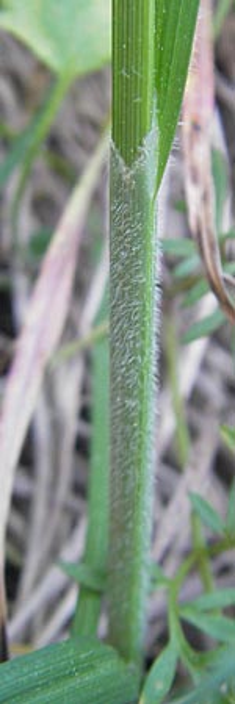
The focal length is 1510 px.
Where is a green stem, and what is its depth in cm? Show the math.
Location: (97, 490)
Opposite edges: (88, 634), (104, 299)
Apparent size = √((104 - 88)² + (634 - 299)²) = 335 px
True size ≈ 3.6 cm
Depth = focal length · true size / apparent size = 1510 · 3.6 / 335 = 16.2 cm
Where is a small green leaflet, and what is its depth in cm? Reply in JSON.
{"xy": [207, 513], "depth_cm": 14.4}
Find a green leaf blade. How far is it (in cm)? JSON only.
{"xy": [204, 327], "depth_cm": 15.3}
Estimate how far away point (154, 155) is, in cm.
11.9
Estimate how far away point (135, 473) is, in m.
0.14
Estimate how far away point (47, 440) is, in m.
0.20
